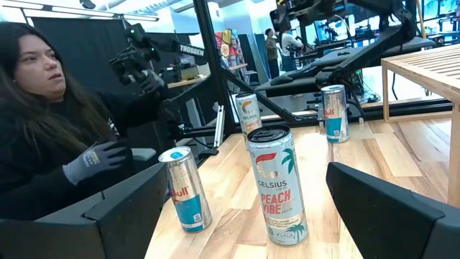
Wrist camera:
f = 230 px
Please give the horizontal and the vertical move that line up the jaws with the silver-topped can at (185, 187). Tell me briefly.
Approximately 0.076m to the left and 0.154m down.
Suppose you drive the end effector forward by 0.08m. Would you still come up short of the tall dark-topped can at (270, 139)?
Yes
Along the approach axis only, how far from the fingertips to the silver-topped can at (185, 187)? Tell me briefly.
About 0.211m, forward only.
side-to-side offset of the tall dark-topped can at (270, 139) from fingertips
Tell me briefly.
Best guess: 0.038m to the right.
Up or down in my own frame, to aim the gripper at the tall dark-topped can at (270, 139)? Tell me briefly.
You'd move down.
